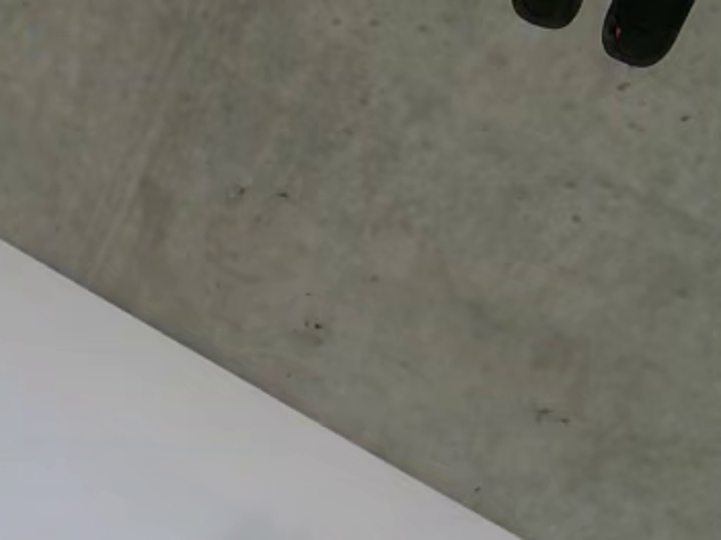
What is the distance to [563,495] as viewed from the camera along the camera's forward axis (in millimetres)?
699

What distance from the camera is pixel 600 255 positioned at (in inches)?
25.69

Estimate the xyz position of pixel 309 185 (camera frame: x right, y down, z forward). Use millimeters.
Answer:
(-44, -72, 688)

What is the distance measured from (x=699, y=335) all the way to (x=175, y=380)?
16.63 inches

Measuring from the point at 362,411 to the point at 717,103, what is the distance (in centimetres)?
37.9

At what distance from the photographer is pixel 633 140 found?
631mm

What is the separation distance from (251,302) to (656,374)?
13.42 inches

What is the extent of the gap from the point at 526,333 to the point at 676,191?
161 millimetres

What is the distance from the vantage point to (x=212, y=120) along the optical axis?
2.278 feet

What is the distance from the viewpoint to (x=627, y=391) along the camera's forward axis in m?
0.671

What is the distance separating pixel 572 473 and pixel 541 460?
0.087ft

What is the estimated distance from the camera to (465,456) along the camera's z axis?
709mm

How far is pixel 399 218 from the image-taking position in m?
0.679

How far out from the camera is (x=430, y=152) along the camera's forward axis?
663mm

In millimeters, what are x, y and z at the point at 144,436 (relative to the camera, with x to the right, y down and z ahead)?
(-159, 122, 593)

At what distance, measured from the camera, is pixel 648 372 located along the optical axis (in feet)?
2.179

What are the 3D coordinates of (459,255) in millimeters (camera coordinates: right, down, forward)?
(80, -13, 675)

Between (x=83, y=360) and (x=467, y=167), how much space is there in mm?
346
